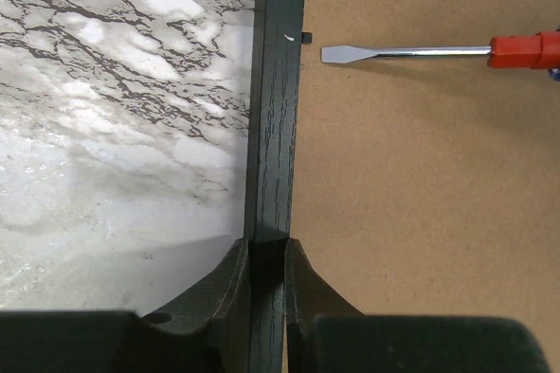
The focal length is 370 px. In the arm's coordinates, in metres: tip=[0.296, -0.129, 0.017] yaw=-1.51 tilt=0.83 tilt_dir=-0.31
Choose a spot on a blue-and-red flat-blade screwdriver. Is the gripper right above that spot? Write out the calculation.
Blue-and-red flat-blade screwdriver: at (557, 50)
Going straight down, the gripper lands at: (268, 248)
Gap right in the picture ≈ 0.085 m
Gap up in the picture ≈ 0.071 m
Picture right, in the arm's axes = (cos(yaw), sin(yaw)) = (cos(-1.51), sin(-1.51)) = (0.061, -0.998)
Picture up, in the arm's axes = (-sin(yaw), cos(yaw)) = (0.998, 0.061)
Move = gap right * picture right + gap up * picture up = 0.085 * (0.061, -0.998) + 0.071 * (0.998, 0.061) = (0.076, -0.080) m
Goal = tip + move = (0.296, -0.129) + (0.076, -0.080) = (0.372, -0.209) m
Distance to move = sqrt(0.076^2 + (-0.080)^2) = 0.110 m
Lined up (within 0.02 m)? 0.110 >= 0.02, so no
